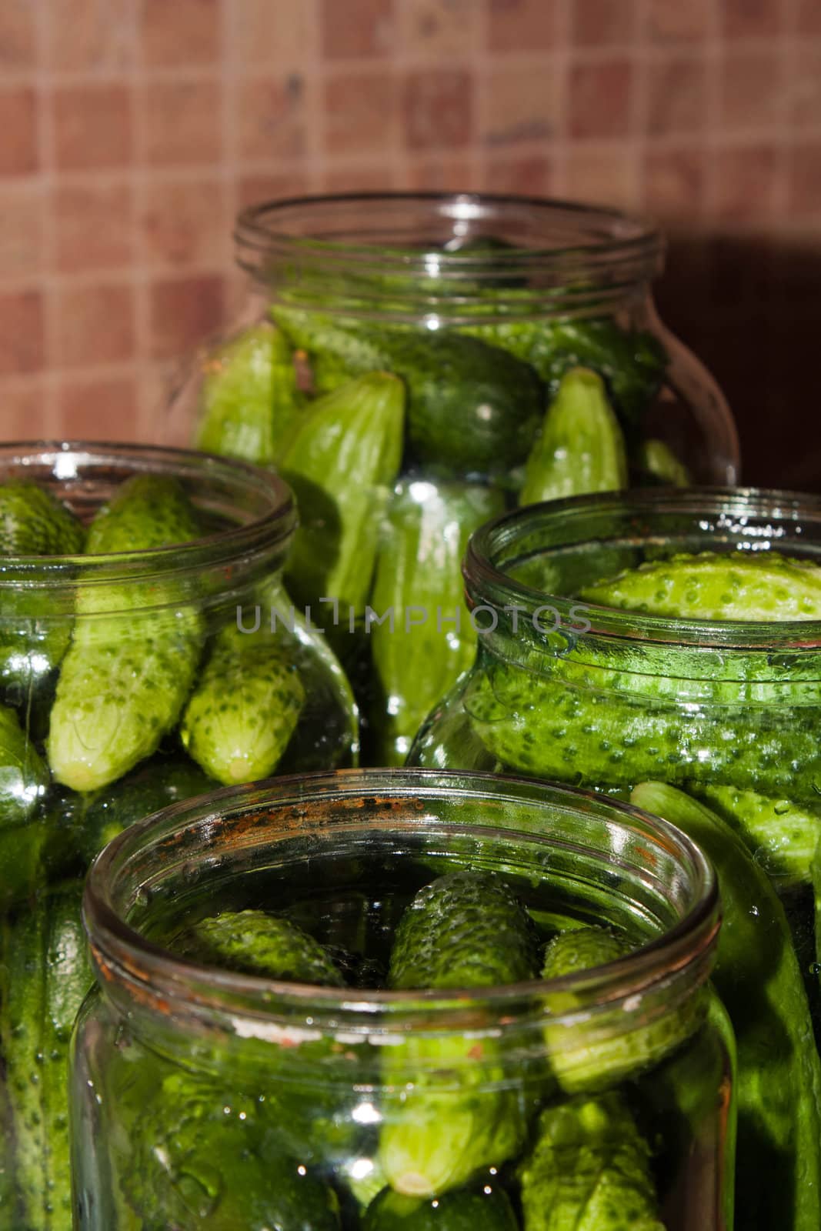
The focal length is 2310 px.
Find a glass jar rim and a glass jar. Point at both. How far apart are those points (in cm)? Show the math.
Glass jar rim: at (348, 1000), depth ≈ 27.5 cm
Glass jar: at (462, 391), depth ≈ 45.4 cm
Gap in the image plane ≈ 9.1 cm
Depth gap = 45.4 − 27.5 = 17.9 cm
Total distance = √(gap in the image plane² + depth gap²) = √(9.1² + 17.9²) = 20.1 cm
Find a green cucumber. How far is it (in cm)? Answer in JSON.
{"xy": [461, 1062], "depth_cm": 27.8}
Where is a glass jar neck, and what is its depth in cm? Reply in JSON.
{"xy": [399, 830], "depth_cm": 33.6}
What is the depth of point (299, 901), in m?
0.33
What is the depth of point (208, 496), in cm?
43.8
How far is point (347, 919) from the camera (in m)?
0.33
